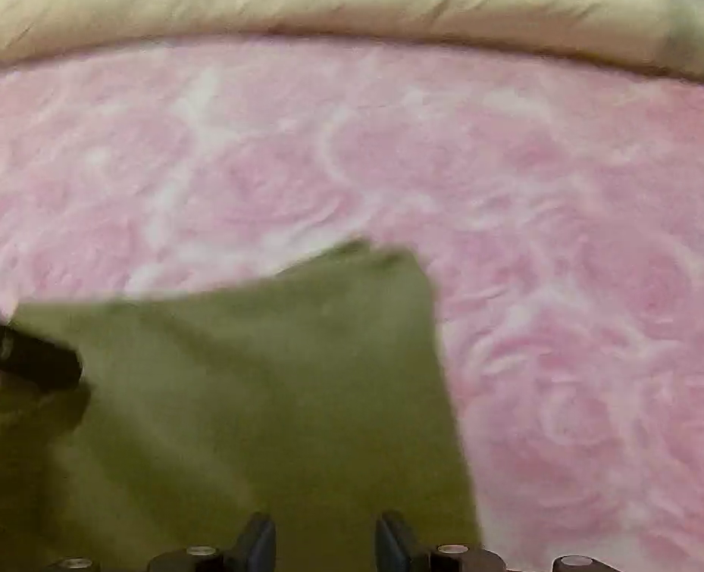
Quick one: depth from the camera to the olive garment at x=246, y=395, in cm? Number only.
20.0
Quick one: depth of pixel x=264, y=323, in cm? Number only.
22.7
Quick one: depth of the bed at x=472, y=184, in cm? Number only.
39.3
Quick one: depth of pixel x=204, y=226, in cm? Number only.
33.4
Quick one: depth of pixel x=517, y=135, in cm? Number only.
46.4
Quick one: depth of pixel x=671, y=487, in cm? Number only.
22.4
